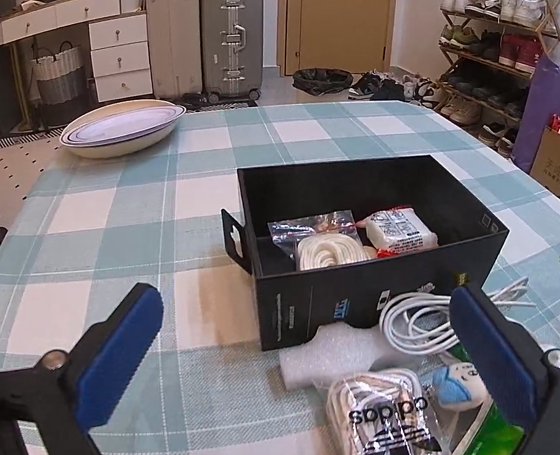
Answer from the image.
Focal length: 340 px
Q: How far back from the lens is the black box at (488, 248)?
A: 0.205 m
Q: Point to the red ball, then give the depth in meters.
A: Not in the image
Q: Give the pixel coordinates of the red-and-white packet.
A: (402, 231)
